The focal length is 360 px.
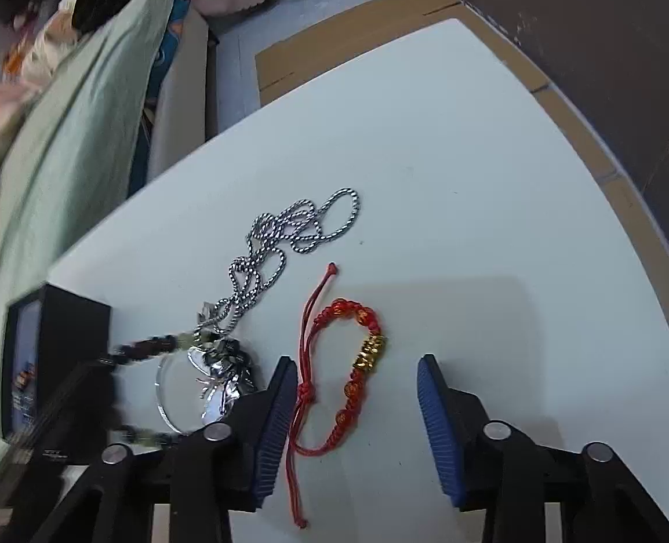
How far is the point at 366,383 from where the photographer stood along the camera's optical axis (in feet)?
0.444

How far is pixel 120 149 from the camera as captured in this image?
1.646 feet

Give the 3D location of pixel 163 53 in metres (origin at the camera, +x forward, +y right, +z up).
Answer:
(0.743, -0.467, 0.580)

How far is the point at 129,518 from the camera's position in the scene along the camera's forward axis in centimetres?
5.2

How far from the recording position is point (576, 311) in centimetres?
10.7

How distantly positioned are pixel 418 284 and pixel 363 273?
0.97 inches

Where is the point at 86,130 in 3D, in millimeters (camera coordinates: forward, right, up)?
(443, -407, 229)

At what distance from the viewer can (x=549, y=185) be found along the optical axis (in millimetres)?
125

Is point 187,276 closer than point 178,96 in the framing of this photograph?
Yes

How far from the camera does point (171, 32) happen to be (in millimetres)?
807

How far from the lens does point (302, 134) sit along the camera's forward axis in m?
0.194

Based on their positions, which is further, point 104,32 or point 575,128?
point 104,32

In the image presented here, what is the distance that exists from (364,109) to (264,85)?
96.2cm

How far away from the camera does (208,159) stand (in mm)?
225

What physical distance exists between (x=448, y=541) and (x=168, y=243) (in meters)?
0.224

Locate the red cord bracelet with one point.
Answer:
[354,368]

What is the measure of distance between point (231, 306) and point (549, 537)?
17.7cm

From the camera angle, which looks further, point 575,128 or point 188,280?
point 575,128
